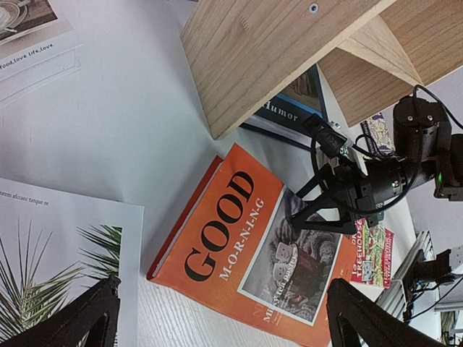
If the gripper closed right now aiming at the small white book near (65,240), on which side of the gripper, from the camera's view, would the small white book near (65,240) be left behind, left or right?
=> Left.
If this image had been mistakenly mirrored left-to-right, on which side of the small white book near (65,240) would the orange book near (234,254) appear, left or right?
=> Left.
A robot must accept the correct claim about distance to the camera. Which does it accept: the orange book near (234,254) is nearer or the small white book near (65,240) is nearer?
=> The small white book is nearer.
